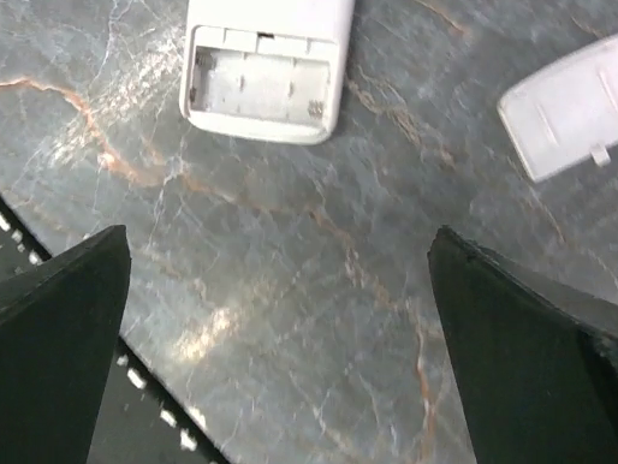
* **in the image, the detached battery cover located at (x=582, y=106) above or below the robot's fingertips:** above
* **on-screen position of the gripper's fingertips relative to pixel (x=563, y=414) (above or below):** above
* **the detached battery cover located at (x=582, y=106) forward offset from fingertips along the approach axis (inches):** 2.0
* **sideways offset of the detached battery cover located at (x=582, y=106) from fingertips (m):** right 0.105
